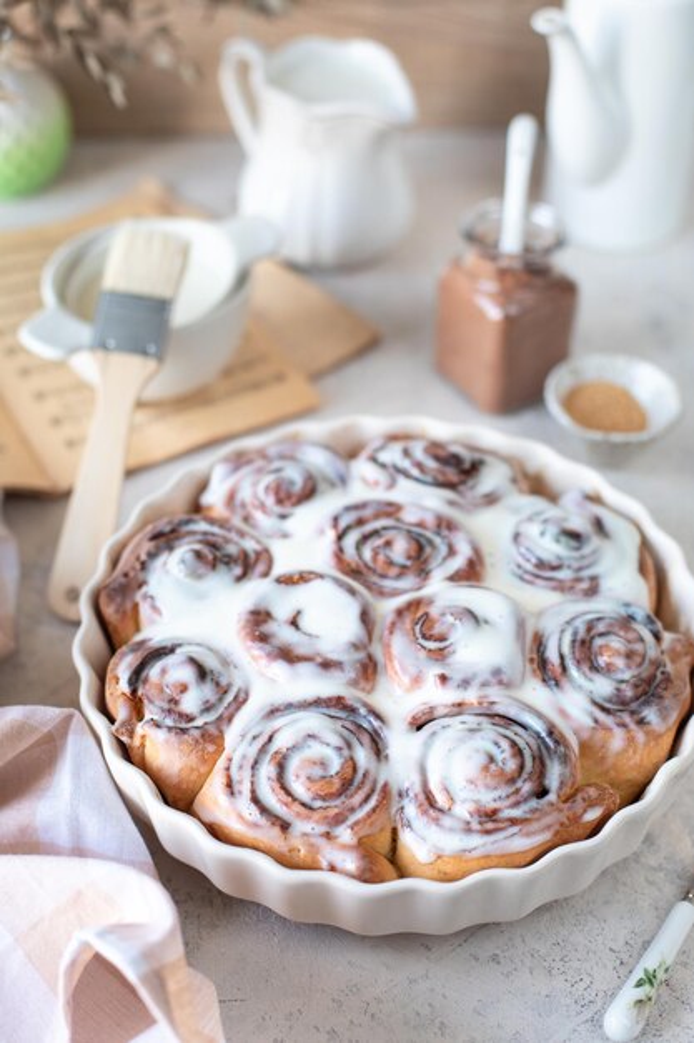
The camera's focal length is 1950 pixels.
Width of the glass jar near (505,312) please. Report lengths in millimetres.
69
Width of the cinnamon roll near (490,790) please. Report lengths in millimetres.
83
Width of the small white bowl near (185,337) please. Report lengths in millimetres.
120
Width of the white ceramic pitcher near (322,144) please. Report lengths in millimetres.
130
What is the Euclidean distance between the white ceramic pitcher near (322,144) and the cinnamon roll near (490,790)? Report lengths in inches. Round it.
18
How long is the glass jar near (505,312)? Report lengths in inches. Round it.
4
